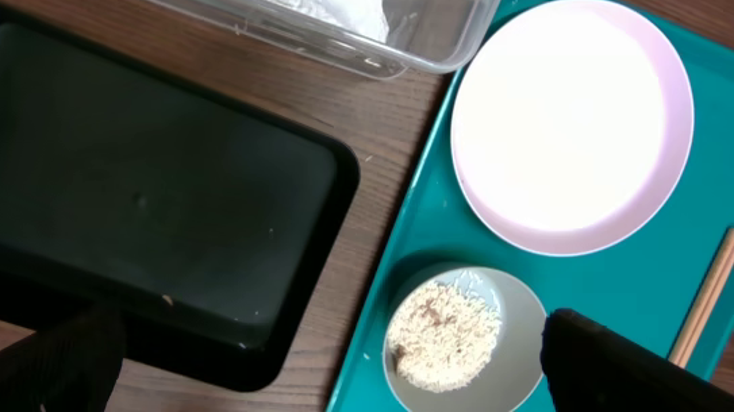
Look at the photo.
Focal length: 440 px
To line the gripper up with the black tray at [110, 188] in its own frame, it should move 0.159 m left and 0.075 m down.
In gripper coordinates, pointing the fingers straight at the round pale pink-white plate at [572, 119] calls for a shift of 0.180 m right and 0.039 m down.
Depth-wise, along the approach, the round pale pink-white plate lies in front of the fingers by 0.245 m.
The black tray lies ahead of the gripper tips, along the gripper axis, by 0.201 m.
